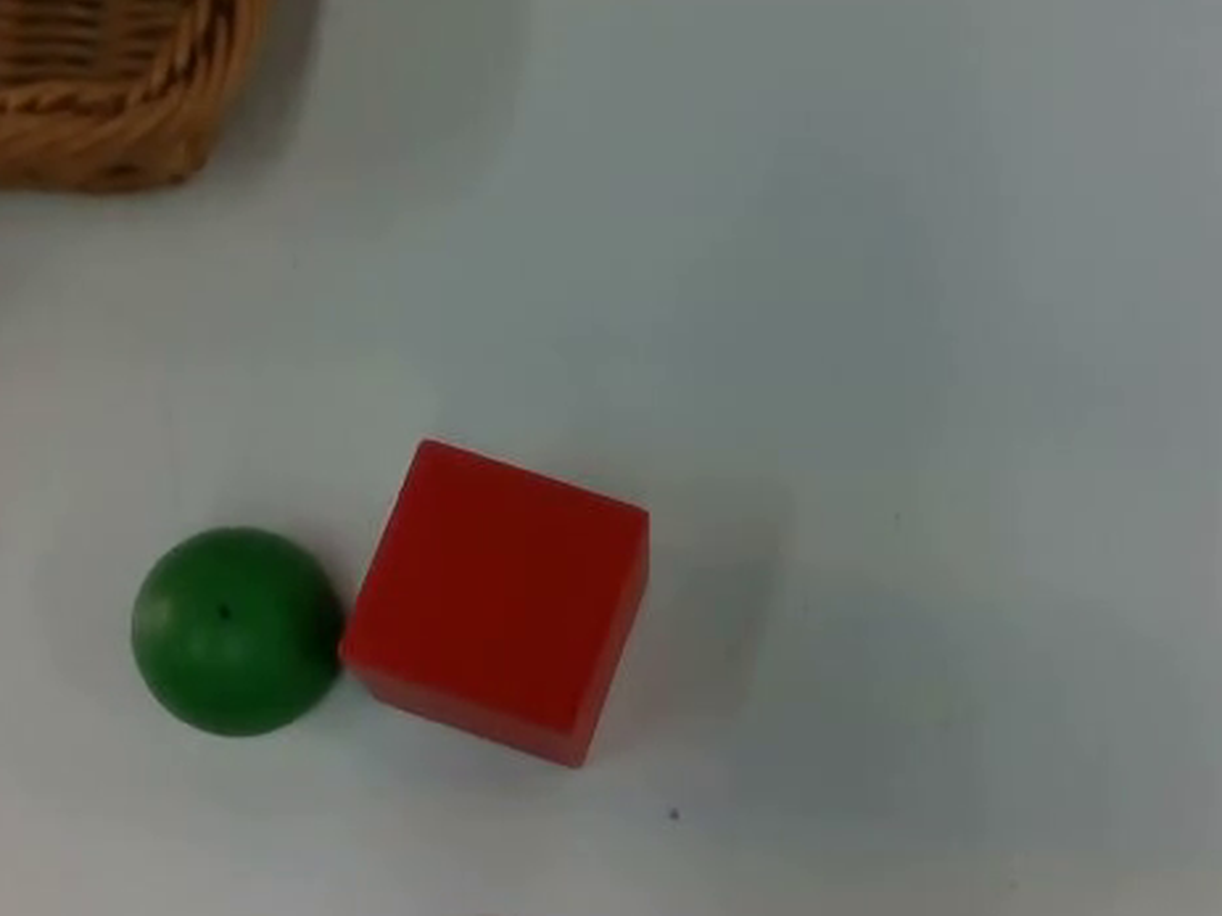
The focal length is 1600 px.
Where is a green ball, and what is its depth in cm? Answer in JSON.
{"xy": [236, 621], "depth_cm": 32.5}
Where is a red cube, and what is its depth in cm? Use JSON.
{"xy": [500, 592], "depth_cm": 31.8}
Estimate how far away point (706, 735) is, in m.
0.360
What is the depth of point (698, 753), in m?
0.359
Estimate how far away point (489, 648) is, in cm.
31.5
